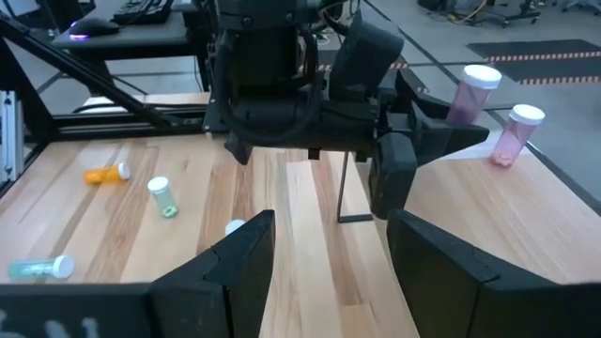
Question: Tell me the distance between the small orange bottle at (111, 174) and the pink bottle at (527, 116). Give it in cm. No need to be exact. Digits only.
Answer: 57

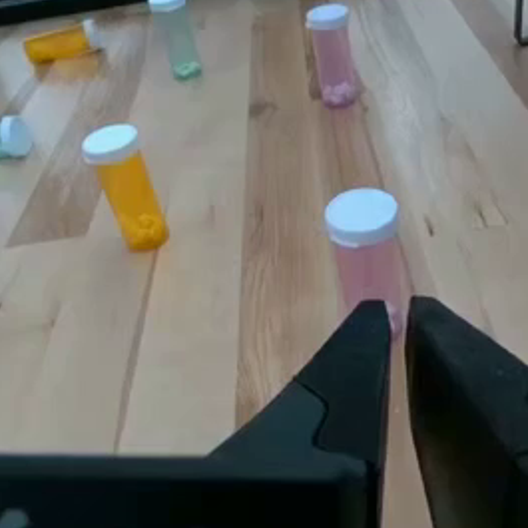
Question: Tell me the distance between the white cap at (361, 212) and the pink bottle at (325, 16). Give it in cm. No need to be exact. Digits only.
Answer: 20

